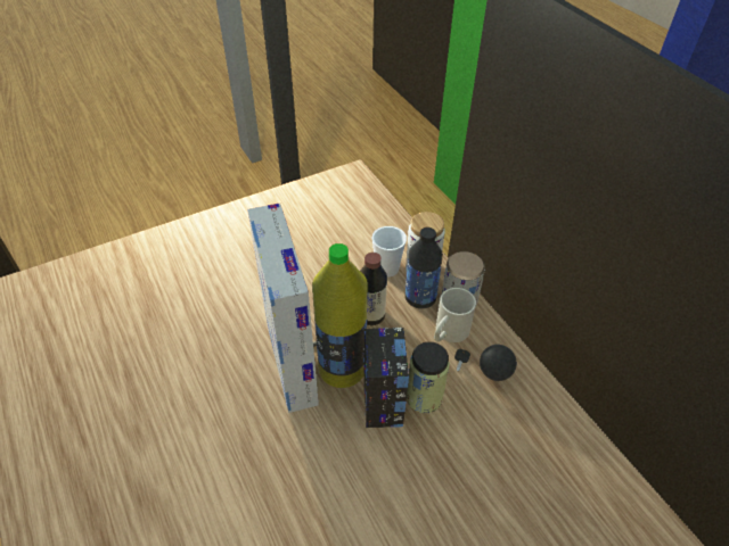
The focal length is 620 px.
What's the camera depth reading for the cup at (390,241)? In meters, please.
1.302

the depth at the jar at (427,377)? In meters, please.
1.003

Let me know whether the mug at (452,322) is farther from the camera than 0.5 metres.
Yes.

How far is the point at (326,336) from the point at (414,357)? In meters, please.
0.148

